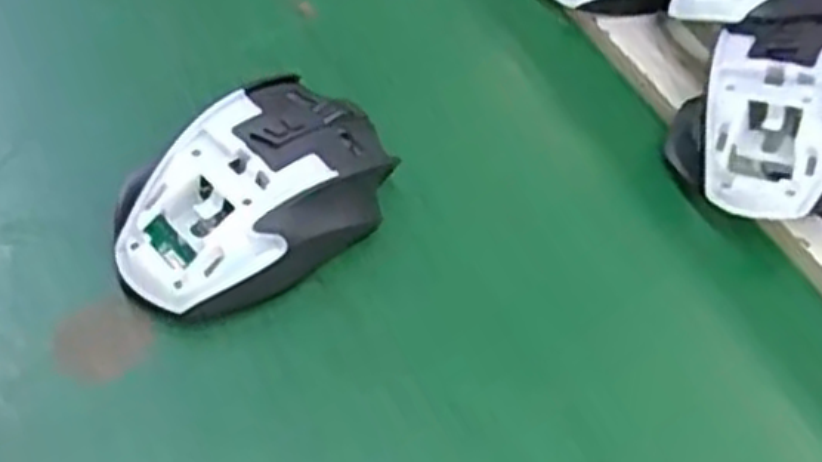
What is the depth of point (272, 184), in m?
0.365
